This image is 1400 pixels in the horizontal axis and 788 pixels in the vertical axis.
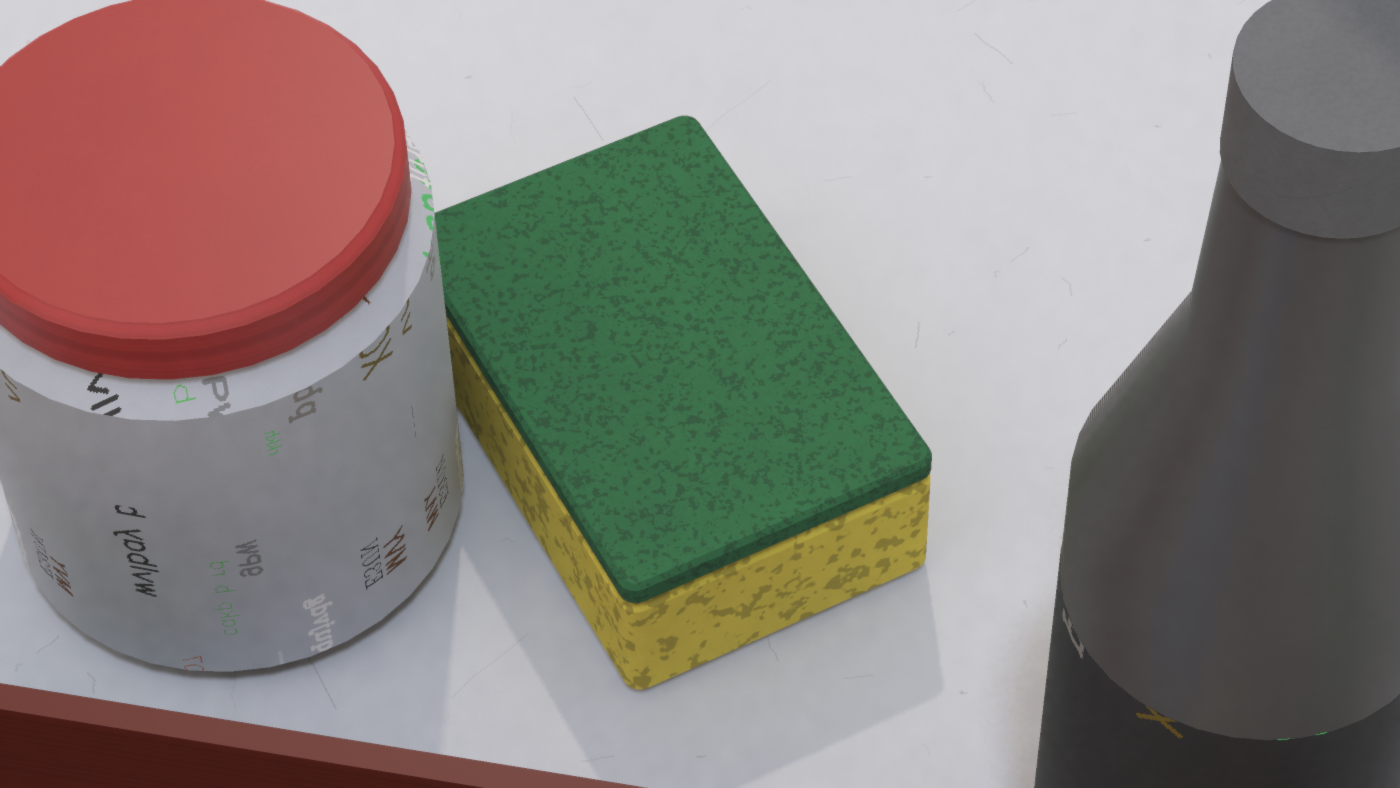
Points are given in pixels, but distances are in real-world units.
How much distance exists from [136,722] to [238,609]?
75 millimetres

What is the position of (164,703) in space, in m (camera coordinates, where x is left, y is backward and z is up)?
(0.103, -0.680, -0.059)

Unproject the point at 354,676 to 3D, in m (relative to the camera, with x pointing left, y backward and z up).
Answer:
(0.066, -0.683, -0.054)

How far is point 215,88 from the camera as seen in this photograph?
2.085ft

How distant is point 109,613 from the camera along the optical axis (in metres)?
0.669

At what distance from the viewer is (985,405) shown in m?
0.721

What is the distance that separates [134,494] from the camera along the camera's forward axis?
63.3 centimetres

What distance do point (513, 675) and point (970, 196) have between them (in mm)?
153

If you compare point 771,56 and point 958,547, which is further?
point 771,56

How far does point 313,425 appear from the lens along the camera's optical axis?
0.627 m

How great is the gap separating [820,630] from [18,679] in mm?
155

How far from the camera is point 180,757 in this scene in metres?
0.591

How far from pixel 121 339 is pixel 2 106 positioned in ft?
0.191

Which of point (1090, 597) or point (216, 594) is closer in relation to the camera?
point (1090, 597)

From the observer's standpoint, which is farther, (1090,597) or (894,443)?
(894,443)

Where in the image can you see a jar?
(219,334)

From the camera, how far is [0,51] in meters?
0.786

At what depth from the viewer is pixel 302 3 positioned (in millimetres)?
794
